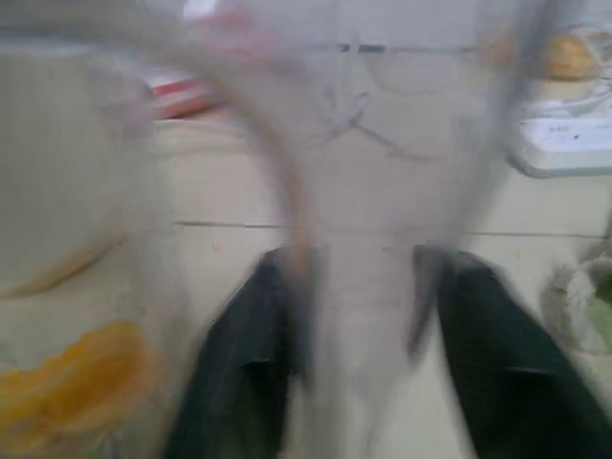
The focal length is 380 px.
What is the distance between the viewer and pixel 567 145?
0.303 meters

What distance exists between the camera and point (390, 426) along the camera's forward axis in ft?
0.449

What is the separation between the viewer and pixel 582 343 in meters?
0.176

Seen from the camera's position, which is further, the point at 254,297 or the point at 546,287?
the point at 546,287

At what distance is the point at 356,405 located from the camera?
0.473 feet

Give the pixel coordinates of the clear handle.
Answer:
(359,288)

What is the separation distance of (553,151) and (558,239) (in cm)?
11.8

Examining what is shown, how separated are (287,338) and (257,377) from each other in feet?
0.038

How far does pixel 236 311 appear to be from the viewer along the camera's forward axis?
0.069 meters

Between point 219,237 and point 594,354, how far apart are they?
0.190 m

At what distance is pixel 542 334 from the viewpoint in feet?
0.211

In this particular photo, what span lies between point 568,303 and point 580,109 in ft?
0.761

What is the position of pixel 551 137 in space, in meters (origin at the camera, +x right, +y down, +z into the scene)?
(0.203, -0.077, 0.305)

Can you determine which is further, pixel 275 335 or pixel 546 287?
pixel 546 287

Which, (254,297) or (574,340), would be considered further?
(574,340)

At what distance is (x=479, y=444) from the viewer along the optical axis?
0.072m

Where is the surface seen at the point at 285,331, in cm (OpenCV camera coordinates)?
(-0.3, 1.9, 7.1)

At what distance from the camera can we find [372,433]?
13.7 cm
